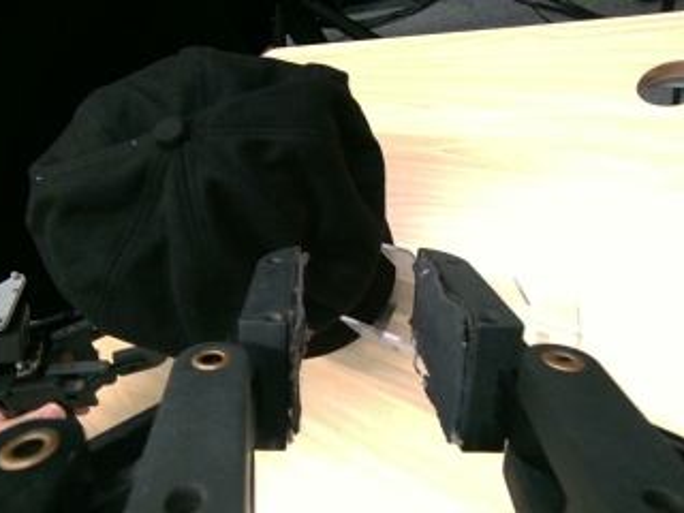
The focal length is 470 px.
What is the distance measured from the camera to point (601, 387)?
66 millimetres

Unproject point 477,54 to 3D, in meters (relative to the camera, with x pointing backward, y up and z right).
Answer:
(-0.509, 0.219, 0.147)

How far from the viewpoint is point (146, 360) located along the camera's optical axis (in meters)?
0.375

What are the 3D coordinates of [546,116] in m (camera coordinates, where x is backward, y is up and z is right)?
(-0.432, 0.128, 0.186)

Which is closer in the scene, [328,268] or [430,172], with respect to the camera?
[328,268]

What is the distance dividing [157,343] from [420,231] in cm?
26.8

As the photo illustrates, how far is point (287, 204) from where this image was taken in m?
0.233

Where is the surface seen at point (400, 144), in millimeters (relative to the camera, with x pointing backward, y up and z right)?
(-497, 119, 62)

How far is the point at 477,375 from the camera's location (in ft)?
0.254

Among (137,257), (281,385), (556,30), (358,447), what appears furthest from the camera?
(556,30)

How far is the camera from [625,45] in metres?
0.430

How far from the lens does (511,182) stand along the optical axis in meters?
0.416

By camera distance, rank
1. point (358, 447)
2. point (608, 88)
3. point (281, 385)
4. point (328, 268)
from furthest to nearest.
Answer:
point (608, 88), point (358, 447), point (328, 268), point (281, 385)

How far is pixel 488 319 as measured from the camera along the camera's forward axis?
0.254 feet

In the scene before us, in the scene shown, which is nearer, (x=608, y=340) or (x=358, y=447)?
(x=608, y=340)

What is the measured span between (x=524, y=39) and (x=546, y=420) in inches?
20.41

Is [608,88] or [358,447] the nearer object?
[358,447]

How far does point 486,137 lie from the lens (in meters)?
0.451

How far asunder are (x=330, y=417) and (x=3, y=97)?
0.966 m

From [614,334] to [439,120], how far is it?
0.882ft

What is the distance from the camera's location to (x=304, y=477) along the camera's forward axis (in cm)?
37.3

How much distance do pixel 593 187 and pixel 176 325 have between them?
33.3cm
